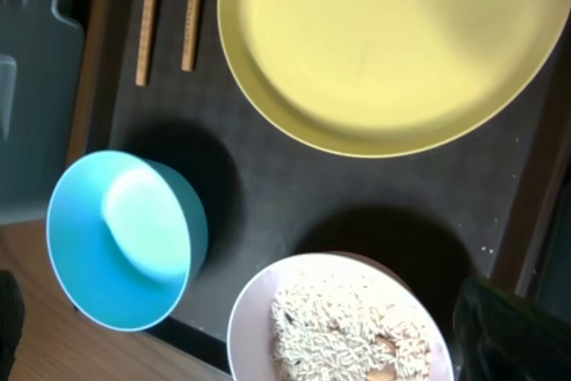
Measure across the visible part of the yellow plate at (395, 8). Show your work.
True size ≈ 18.2 cm
Edge pixels: (220, 33), (559, 33)
Size in the image = 559 - 220 = 339 px
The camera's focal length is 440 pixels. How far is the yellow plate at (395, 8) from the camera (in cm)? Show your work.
Distance from the camera = focal length · true size / size in the image = 440 · 18.2 / 339 = 23.6 cm
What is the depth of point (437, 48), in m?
0.25
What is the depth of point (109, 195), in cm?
33.9
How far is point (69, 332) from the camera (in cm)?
38.3
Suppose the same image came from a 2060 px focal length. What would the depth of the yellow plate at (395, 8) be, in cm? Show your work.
Distance from the camera = focal length · true size / size in the image = 2060 · 18.2 / 339 = 110.6 cm
